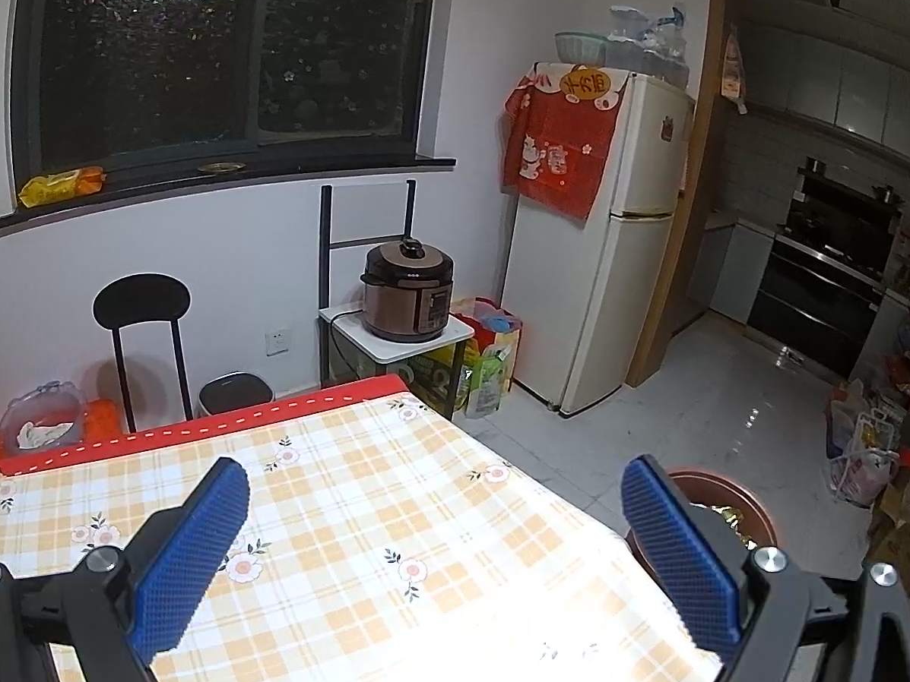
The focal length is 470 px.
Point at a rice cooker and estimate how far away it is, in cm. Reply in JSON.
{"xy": [408, 279], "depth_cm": 133.8}
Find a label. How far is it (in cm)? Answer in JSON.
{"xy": [586, 83], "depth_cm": 142.0}
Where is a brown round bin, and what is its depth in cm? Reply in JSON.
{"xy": [708, 488], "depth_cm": 64.2}
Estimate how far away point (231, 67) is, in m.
1.152
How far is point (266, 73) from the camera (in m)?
1.246
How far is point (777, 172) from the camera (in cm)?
267.6
